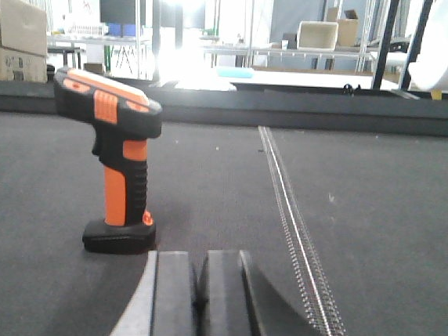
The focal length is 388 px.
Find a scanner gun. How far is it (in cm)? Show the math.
Pixel: (121, 156)
Opposite edges: (108, 78), (108, 253)
Apparent size = 253 − 78 = 175 px
Physical size ≈ 18.3 cm
Depth = focal length × physical size / apparent size = 388 × 18.3 / 175 = 40.6 cm
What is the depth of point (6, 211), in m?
0.503
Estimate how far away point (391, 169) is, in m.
0.708
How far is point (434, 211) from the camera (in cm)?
54.9
